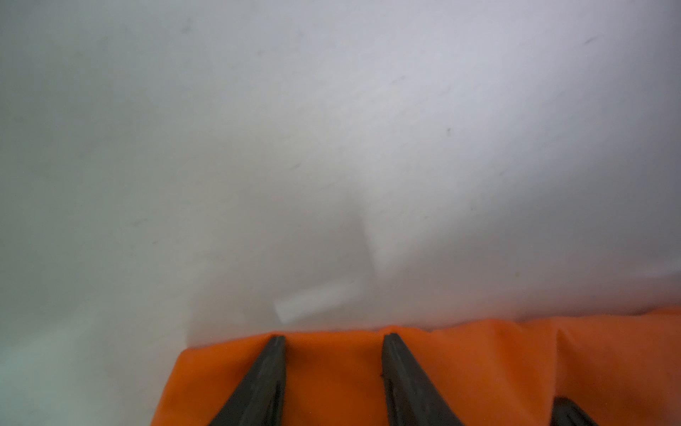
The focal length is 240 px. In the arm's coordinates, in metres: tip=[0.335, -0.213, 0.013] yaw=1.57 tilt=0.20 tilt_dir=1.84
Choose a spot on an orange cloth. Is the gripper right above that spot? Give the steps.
Orange cloth: pixel (332, 371)
Spot straight below the gripper: (337, 345)
Error right in the picture ≈ -0.003 m
Error up in the picture ≈ -0.005 m
Picture right, in the arm's axes = (cos(yaw), sin(yaw)) = (cos(1.57), sin(1.57)) = (0.001, 1.000)
Picture up, in the arm's axes = (-sin(yaw), cos(yaw)) = (-1.000, 0.001)
Move = error right × picture right + error up × picture up = -0.003 × (0.001, 1.000) + (-0.005) × (-1.000, 0.001) = (0.005, -0.003) m
Target = tip + move = (0.335, -0.213) + (0.005, -0.003) = (0.340, -0.216) m
Length of the move = √(0.005² + (-0.003)²) = 0.006 m
Lined up (within 0.02 m)? 0.006 < 0.02, so yes
